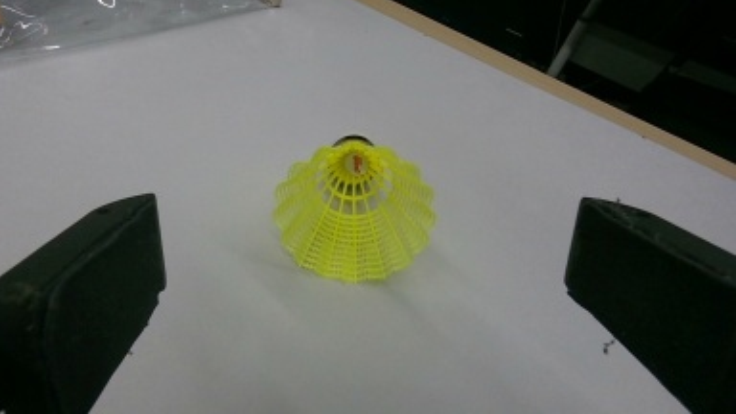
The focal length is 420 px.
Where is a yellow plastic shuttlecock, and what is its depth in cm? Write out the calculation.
Location: (353, 215)
Opposite edges: (290, 252), (419, 173)
Span in pixels = sqrt((419 - 290)^2 + (252 - 173)^2) = 151 px
Real span ≈ 6.6 cm
Depth = focal length * real span / span in pixels = 420 * 6.6 / 151 = 18.4 cm
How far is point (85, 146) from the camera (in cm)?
21.6
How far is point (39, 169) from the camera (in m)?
0.20
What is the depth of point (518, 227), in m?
0.23
